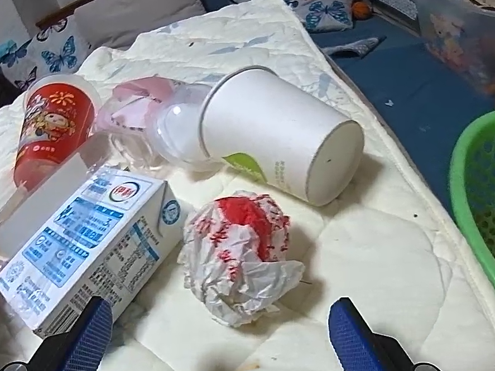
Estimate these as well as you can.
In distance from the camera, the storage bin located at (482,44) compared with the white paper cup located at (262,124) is farther.
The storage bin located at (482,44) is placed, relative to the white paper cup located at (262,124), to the right in this shot.
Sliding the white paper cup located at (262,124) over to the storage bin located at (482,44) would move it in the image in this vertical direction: up.
